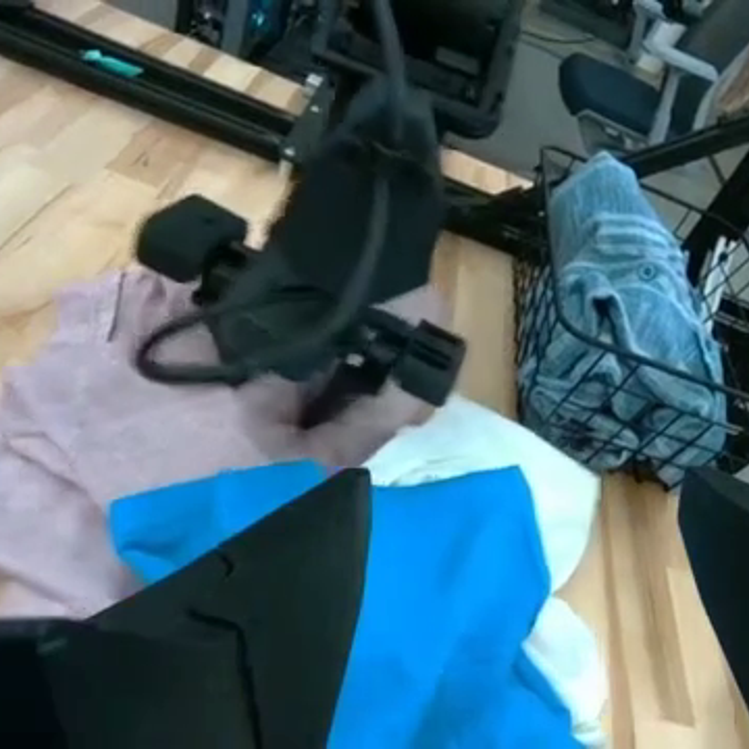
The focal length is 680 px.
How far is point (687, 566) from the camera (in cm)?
48.8
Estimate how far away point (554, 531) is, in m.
0.416
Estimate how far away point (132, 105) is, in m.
0.619
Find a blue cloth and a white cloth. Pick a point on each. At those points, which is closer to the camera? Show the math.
Blue cloth: pixel (608, 412), depth: about 48.7 cm
White cloth: pixel (471, 440), depth: about 43.3 cm
Comparison: 43.3 < 48.7
Closer: white cloth
